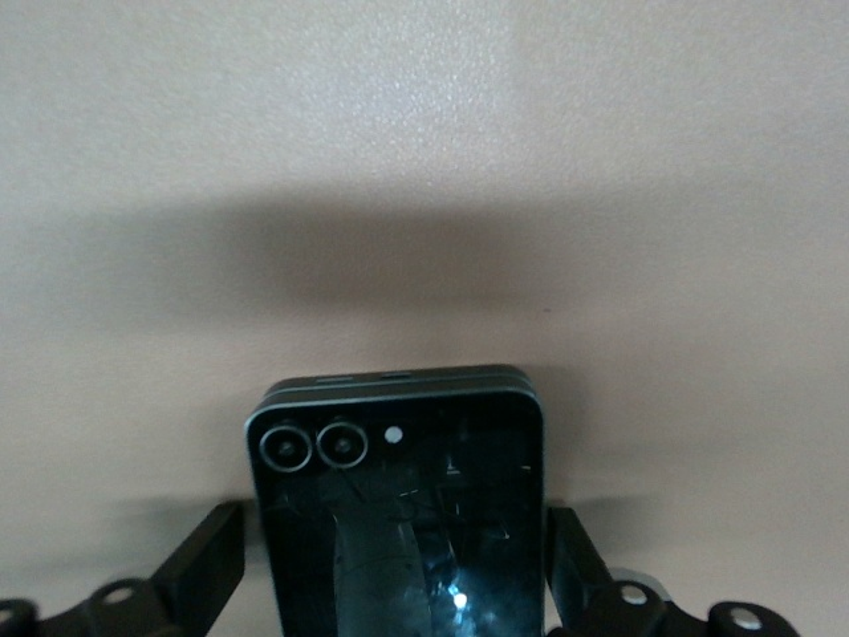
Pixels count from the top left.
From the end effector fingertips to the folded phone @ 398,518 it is 4 centimetres.
